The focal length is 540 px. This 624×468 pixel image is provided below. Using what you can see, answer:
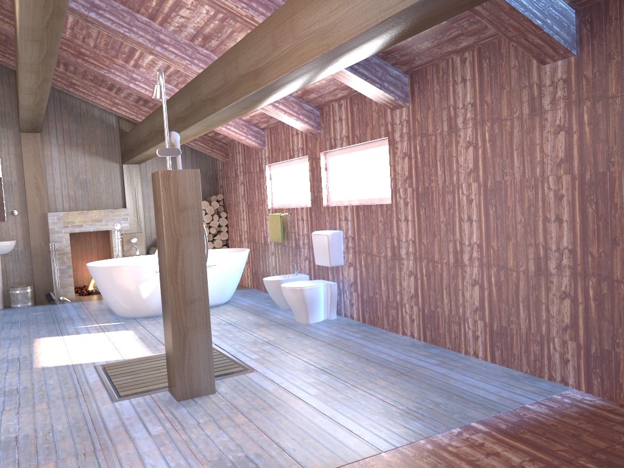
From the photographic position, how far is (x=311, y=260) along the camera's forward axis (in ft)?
20.4

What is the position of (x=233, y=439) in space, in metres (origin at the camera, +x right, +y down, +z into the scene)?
(-0.41, 1.08, 2.85)

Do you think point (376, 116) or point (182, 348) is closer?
point (182, 348)

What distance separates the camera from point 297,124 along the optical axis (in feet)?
18.9

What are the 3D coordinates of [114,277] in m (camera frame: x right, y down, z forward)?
(-2.19, 0.48, 5.98)

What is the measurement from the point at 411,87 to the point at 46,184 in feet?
19.5

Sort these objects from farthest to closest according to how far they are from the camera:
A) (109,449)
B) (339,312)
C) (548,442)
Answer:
(339,312), (109,449), (548,442)

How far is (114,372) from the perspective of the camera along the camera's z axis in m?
4.17

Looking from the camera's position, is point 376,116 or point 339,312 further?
point 339,312

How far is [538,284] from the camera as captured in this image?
344 centimetres

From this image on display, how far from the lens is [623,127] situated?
287 cm

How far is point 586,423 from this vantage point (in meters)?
2.79

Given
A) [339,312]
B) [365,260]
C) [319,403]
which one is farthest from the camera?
[339,312]

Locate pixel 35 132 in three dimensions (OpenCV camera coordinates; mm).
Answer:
(-3971, -1455, 7749)

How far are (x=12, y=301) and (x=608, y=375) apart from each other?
7.33m

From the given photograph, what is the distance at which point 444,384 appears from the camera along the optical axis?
3.48 metres

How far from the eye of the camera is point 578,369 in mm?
3228

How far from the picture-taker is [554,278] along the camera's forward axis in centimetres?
333

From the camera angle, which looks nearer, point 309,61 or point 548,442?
point 548,442

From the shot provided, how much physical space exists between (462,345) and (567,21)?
2319 mm

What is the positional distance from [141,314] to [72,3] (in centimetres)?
327

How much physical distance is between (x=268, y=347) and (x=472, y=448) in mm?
2364

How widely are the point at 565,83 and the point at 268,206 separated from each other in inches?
182
